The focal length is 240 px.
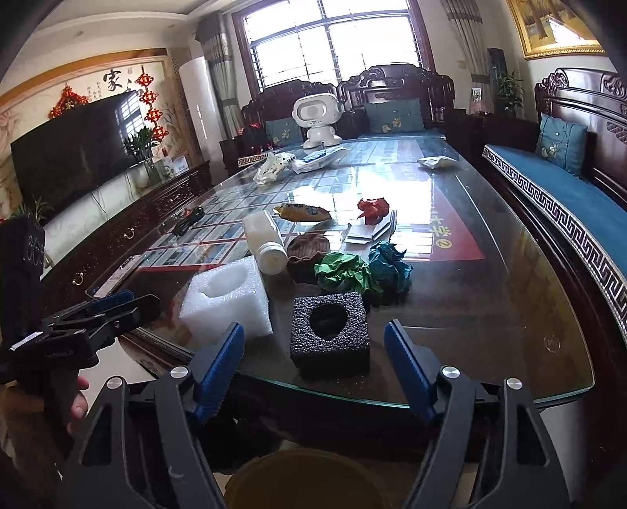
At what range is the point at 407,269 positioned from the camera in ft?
0.829

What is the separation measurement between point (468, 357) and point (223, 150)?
7.926 feet

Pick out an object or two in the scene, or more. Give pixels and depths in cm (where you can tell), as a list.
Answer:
- yellow-brown bin [305,478]
- black foam block [330,332]
- red paper ball [372,208]: 36.2 cm
- snack wrapper [302,211]: 40.0 cm
- white bottle [264,242]: 31.7 cm
- white foam block [227,297]: 21.2 cm

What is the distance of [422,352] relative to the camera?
87 mm

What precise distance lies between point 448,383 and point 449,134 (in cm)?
190.7

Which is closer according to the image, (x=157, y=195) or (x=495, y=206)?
(x=495, y=206)

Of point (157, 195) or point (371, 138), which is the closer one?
point (371, 138)

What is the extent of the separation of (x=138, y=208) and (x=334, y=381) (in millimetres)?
1833

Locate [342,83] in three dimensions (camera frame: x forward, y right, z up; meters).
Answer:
(1.847, 0.300, 1.748)

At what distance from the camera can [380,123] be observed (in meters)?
1.847

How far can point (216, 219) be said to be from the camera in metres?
0.573

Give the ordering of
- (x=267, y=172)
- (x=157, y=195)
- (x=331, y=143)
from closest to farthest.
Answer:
(x=267, y=172)
(x=331, y=143)
(x=157, y=195)

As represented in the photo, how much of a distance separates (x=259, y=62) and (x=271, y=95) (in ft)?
1.902

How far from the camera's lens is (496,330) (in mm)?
178

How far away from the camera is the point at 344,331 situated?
196 millimetres

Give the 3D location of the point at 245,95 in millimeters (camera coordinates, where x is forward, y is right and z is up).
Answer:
(2217, -767, 1936)

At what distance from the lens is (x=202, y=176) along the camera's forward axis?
1983mm

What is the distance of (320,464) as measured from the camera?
0.313m
